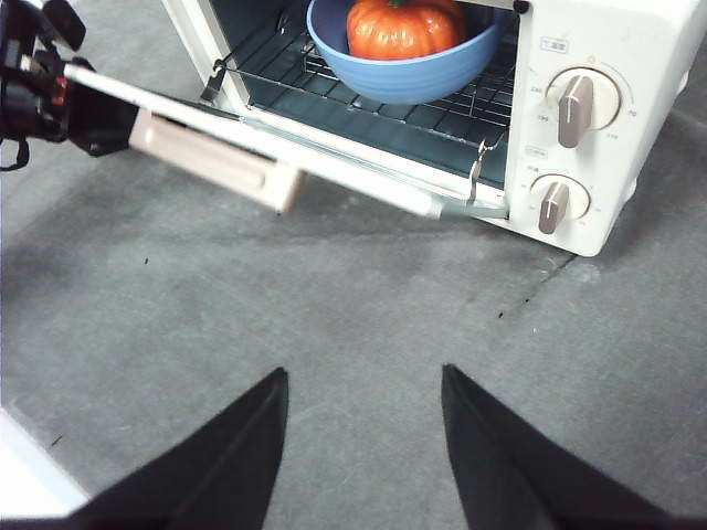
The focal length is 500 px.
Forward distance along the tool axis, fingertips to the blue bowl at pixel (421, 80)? 9.4 inches
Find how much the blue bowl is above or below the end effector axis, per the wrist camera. 2.6 inches up
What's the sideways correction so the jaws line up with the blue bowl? 1.5 inches to the right
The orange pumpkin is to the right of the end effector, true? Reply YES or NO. YES
